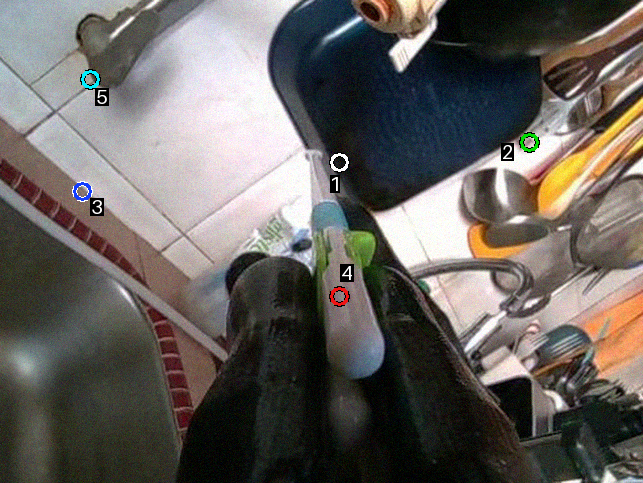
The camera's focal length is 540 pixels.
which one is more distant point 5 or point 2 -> point 2
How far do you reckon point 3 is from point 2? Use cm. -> 53.7
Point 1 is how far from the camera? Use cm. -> 57.4
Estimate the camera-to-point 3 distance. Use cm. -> 49.8
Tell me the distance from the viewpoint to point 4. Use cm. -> 7.3
